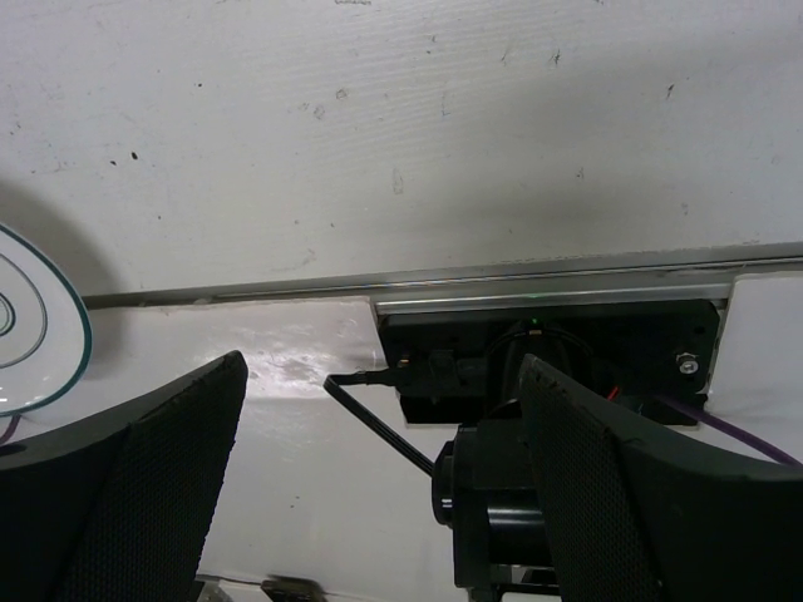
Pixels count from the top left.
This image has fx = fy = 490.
The separation between the fingertips and the scalloped plate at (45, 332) measures 32.3 cm.
